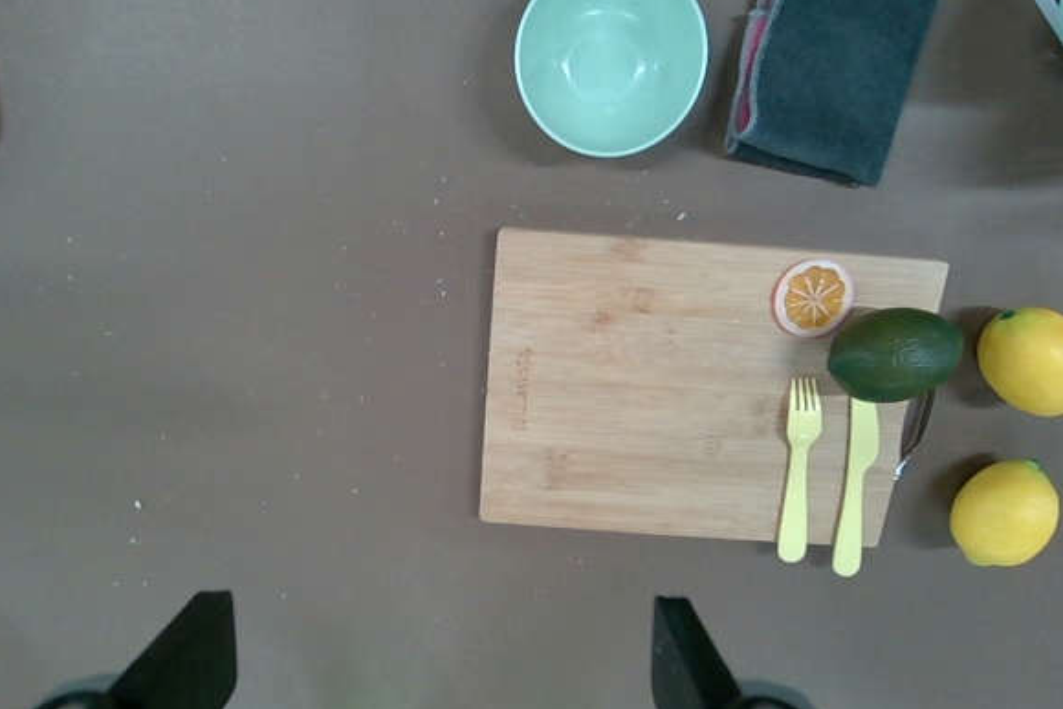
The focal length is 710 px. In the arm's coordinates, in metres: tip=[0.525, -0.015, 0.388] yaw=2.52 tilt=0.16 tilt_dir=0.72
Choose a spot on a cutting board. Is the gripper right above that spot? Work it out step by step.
Cutting board: pixel (695, 385)
Spot straight below the gripper: (495, 300)
Error right in the image ≈ 0.152 m
Error up in the image ≈ -0.066 m
Image right, in the arm's axes = (cos(yaw), sin(yaw)) = (cos(2.52), sin(2.52)) = (-0.813, 0.582)
Image up, in the arm's axes = (-sin(yaw), cos(yaw)) = (-0.582, -0.813)
Move = error right × image right + error up × image up = 0.152 × (-0.813, 0.582) + (-0.066) × (-0.582, -0.813) = (-0.085, 0.142) m
Goal = tip + move = (0.525, -0.015) + (-0.085, 0.142) = (0.440, 0.127) m
Length of the move = √((-0.085)² + 0.142²) = 0.165 m
Lined up (within 0.02 m)? 0.165 ≥ 0.02, so no
